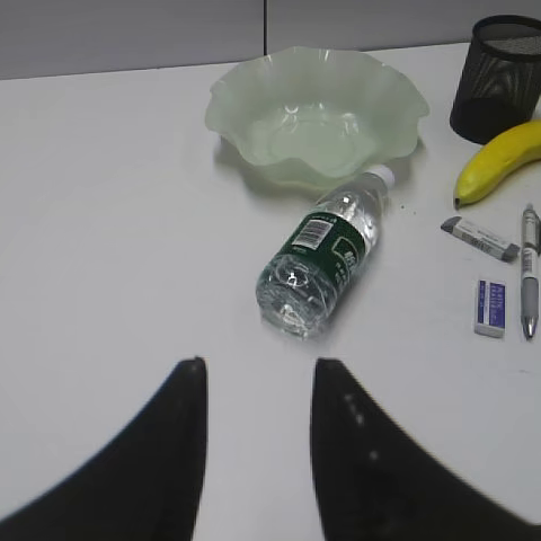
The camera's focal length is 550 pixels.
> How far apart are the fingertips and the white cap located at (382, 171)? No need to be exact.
40 centimeters.
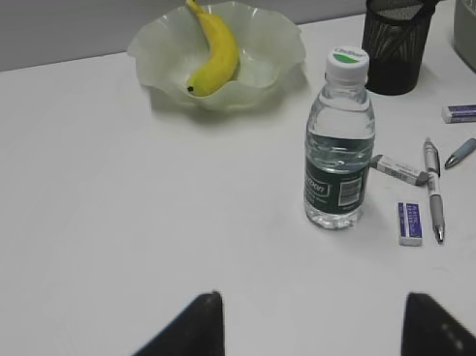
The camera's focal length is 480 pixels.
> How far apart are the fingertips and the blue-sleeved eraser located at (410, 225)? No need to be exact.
34 centimeters.
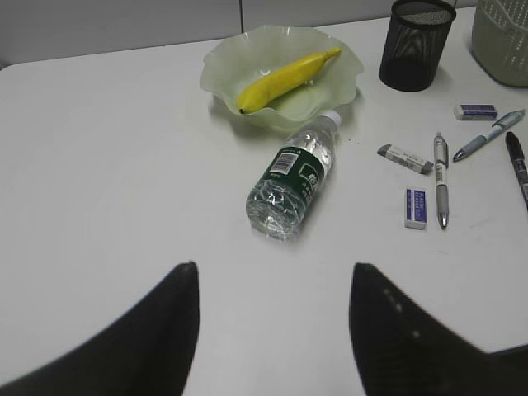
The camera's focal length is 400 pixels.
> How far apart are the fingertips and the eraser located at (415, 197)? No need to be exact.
35 centimeters.
